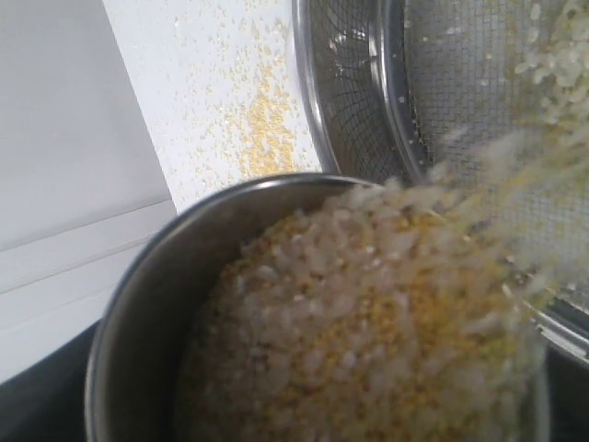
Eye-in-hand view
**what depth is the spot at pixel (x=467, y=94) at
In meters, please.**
Roughly 0.172 meters from the viewpoint.

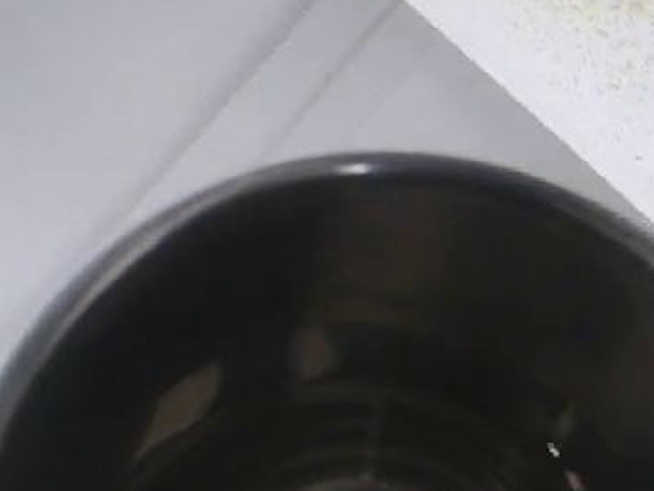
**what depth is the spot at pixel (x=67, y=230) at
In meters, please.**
Roughly 0.892 meters from the viewpoint.

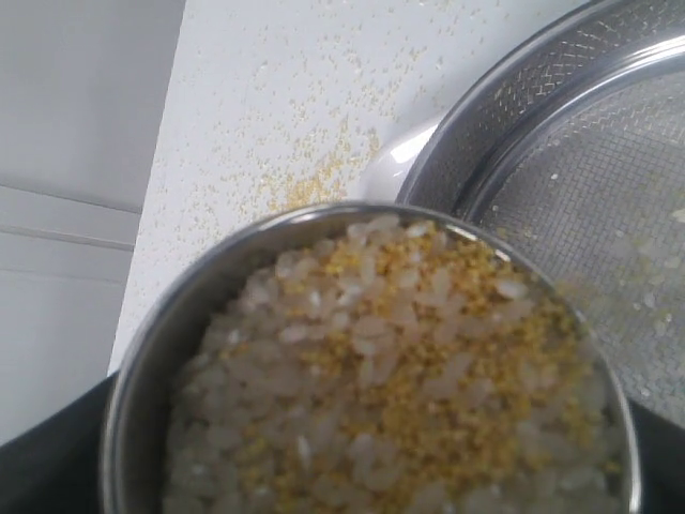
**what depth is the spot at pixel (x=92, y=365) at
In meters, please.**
Roughly 0.922 meters from the viewpoint.

